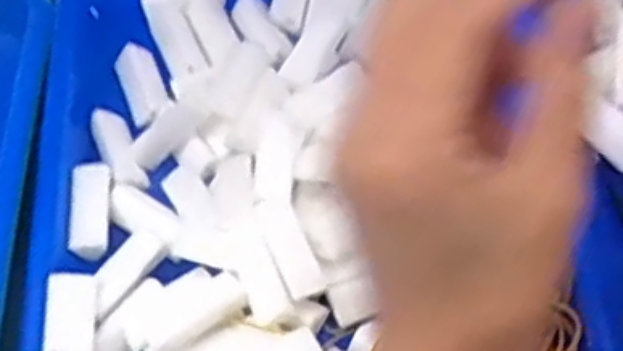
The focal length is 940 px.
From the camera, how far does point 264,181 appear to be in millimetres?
432

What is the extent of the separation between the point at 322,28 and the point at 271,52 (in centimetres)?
3.4

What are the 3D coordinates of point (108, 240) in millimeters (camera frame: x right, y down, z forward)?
(-95, 31, 445)

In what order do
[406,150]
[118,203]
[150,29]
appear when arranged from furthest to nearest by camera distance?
[150,29] → [118,203] → [406,150]

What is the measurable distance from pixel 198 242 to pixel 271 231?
3.4 centimetres

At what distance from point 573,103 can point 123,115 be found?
29.4 centimetres

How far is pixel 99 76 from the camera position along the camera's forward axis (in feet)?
1.690

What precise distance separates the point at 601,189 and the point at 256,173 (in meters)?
0.164

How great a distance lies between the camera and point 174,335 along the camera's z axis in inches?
15.90

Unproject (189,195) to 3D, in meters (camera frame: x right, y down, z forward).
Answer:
(-0.059, 0.010, 0.453)

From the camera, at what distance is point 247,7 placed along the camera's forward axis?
1.711ft

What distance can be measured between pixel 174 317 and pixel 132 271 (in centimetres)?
3.5

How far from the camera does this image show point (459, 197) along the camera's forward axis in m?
0.258

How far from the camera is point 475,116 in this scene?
257mm

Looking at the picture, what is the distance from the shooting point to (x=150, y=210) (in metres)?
0.455

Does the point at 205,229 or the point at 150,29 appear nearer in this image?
the point at 205,229

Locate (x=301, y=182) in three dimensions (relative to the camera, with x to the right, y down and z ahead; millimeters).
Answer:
(-4, 3, 440)

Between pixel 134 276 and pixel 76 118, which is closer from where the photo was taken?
pixel 134 276

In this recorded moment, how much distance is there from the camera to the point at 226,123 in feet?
1.526

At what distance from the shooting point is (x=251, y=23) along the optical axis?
1.695ft

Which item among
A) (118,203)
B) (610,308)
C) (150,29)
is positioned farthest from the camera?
(150,29)

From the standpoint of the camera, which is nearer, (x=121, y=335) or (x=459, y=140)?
(x=459, y=140)

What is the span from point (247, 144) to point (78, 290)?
0.103 m
